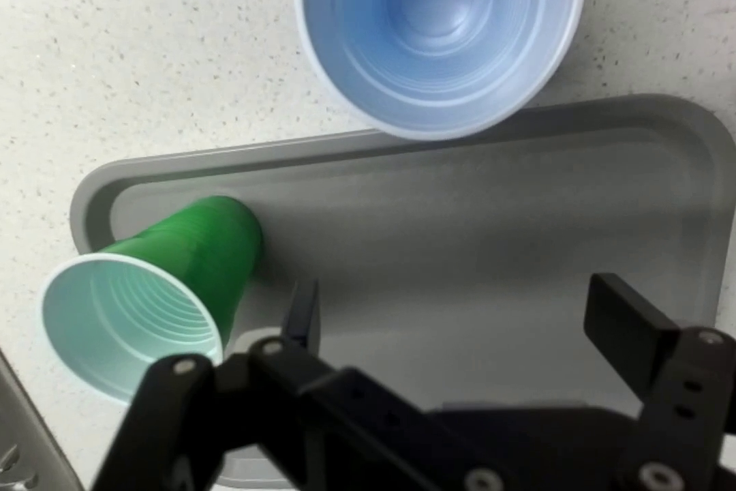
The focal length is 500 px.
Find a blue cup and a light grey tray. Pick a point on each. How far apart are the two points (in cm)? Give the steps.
Blue cup: pixel (435, 65), depth ~ 25.6 cm
Light grey tray: pixel (450, 234), depth ~ 32.3 cm
Offset across the image ~ 8.8 cm
Depth offset = 32.3 - 25.6 = 6.7 cm
Total distance = sqrt(offset across the image**2 + depth offset**2) = sqrt(8.8**2 + 6.7**2) = 11.1 cm
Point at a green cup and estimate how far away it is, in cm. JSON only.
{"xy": [138, 301], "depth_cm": 29.4}
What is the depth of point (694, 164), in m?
0.282
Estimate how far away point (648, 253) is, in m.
0.312
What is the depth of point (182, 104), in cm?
31.0
